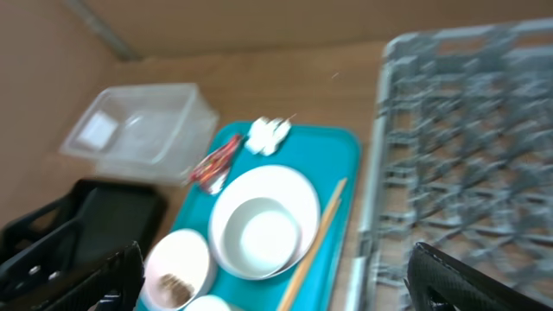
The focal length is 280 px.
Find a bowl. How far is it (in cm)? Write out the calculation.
Pixel: (262, 232)
Edge pixels: (260, 198), (260, 278)
Size in the image = 278 - 198 = 80 px
Actual size ≈ 11.9 cm
Distance = focal length × actual size / size in the image = 280 × 11.9 / 80 = 41.6 cm
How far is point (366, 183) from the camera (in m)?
0.44
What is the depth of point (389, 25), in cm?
56.7
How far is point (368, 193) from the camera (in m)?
0.33
